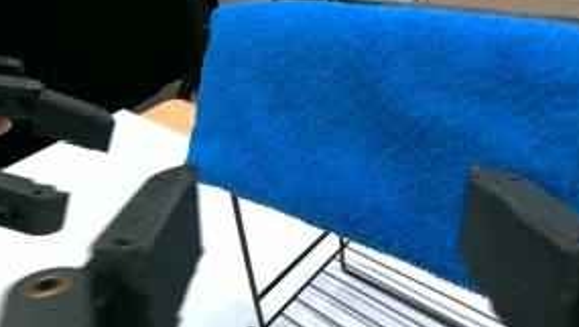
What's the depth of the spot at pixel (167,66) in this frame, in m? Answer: That's 1.810 m.
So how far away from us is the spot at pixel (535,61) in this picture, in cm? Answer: Around 10.9 cm.
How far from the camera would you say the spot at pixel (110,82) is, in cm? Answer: Its depth is about 165.3 cm.
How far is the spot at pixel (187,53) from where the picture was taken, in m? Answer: About 1.696 m.
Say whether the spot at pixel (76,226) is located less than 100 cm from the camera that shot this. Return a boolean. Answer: True
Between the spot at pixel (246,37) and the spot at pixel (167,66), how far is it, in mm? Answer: The distance is about 1751 mm.
